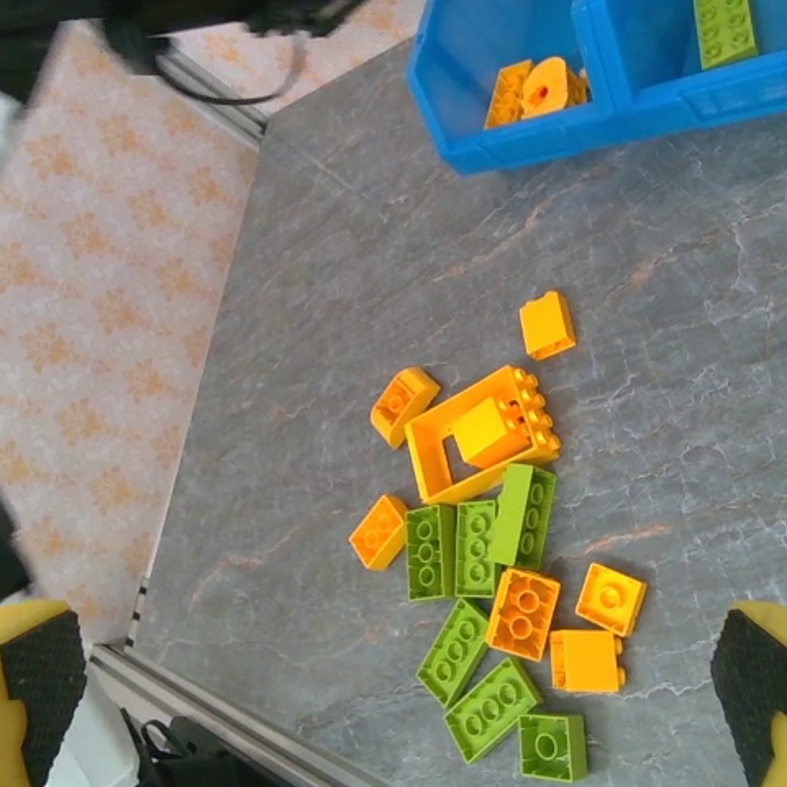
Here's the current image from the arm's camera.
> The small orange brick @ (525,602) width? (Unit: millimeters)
Close to 36 mm.
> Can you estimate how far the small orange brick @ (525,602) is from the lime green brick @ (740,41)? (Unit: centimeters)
37.6 cm
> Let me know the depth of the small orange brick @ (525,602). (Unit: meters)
Roughly 0.392 m from the viewpoint.
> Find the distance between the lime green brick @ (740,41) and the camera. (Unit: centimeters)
About 40.0 cm.
